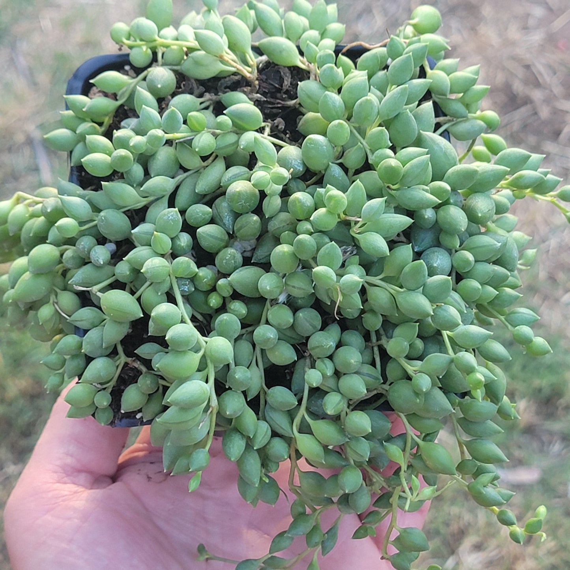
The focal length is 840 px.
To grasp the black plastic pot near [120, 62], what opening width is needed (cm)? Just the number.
10.2
